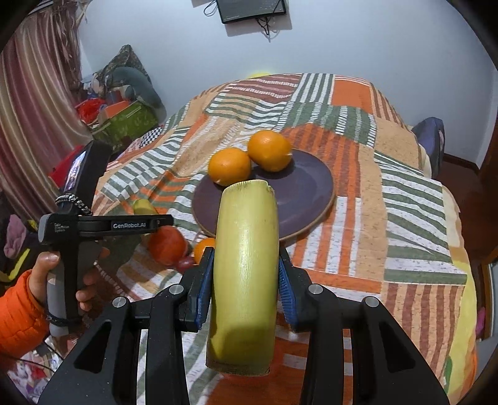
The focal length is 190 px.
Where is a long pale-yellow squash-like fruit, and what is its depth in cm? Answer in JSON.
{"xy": [241, 342], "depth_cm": 7.3}
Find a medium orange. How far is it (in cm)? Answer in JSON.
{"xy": [268, 149], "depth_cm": 25.0}
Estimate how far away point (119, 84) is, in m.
1.078
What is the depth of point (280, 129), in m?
0.372
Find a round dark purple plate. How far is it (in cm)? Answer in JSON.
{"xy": [303, 187], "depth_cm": 24.4}
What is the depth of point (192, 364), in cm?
12.8
